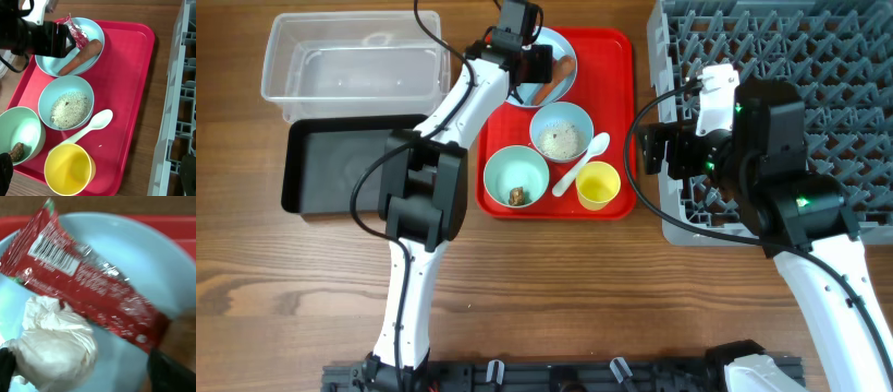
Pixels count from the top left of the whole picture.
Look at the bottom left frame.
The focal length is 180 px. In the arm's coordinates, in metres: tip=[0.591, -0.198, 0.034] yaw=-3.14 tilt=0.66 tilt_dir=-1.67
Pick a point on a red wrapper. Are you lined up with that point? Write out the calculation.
Red wrapper: at (80, 282)
Going straight down, the gripper lands at: (79, 357)
Error right in the image ≈ 0.001 m
Error up in the image ≈ 0.044 m
Image right, in the arm's axes = (cos(yaw), sin(yaw)) = (cos(-3.14), sin(-3.14)) = (-1.000, -0.002)
Image up, in the arm's axes = (-sin(yaw), cos(yaw)) = (0.002, -1.000)
Move = error right × image right + error up × image up = 0.001 × (-1.000, -0.002) + 0.044 × (0.002, -1.000) = (-0.001, -0.044) m
Goal = tip + move = (0.591, -0.198) + (-0.001, -0.044) = (0.590, -0.242) m
Distance to move = √((-0.001)² + (-0.044)²) = 0.044 m
Lined up (within 0.02 m)? 0.044 ≥ 0.02, so no
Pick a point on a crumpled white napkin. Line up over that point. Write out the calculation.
Crumpled white napkin: at (53, 345)
Going straight down, the gripper lands at: (79, 357)
Error right in the image ≈ -0.014 m
Error up in the image ≈ 0.006 m
Image right, in the arm's axes = (cos(yaw), sin(yaw)) = (cos(-3.14), sin(-3.14)) = (-1.000, -0.002)
Image up, in the arm's axes = (-sin(yaw), cos(yaw)) = (0.002, -1.000)
Move = error right × image right + error up × image up = -0.014 × (-1.000, -0.002) + 0.006 × (0.002, -1.000) = (0.014, -0.006) m
Goal = tip + move = (0.591, -0.198) + (0.014, -0.006) = (0.605, -0.204) m
Distance to move = √(0.014² + (-0.006)²) = 0.015 m
Lined up already (within 0.02 m)? 0.015 < 0.02, so yes
